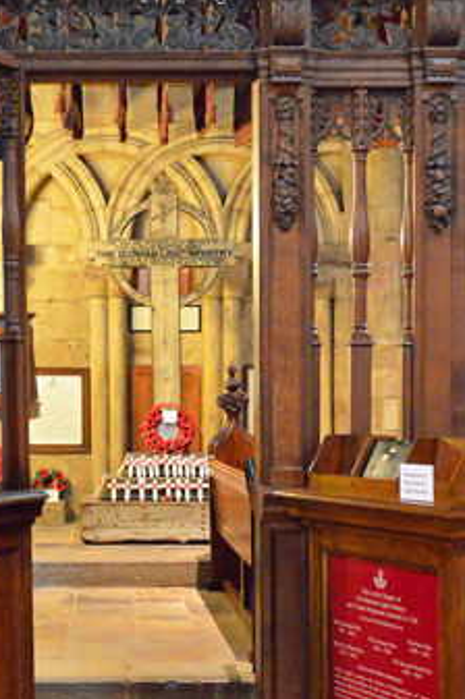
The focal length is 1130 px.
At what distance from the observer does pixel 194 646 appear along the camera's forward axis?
16.5ft

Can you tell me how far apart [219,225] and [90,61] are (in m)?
6.03

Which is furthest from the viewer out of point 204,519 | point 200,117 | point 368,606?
point 200,117

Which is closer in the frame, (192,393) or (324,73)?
(324,73)

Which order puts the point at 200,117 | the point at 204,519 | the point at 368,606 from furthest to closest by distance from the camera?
the point at 200,117
the point at 204,519
the point at 368,606

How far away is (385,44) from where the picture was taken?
3.65m

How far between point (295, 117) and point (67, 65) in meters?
0.72

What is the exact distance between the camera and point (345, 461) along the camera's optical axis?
3356 millimetres

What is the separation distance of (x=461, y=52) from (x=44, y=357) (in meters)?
6.67

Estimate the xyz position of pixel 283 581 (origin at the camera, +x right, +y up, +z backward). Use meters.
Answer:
(0.16, -0.74, -3.58)

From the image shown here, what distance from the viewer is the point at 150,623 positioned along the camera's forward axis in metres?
5.59

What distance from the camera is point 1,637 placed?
10.5 feet

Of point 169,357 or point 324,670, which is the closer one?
point 324,670

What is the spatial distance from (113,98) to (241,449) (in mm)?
4094

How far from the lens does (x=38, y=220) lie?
9785 mm

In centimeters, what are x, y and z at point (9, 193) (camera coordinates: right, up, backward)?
(-66, 46, -333)

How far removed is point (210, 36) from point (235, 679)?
2.42 meters

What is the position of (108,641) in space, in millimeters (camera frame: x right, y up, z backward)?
(-569, -1351, -5108)

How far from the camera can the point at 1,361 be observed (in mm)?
3309

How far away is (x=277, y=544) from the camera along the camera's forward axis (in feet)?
11.7

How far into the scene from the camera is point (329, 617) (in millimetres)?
3327

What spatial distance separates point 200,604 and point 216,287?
4.00 m

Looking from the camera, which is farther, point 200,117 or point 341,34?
point 200,117
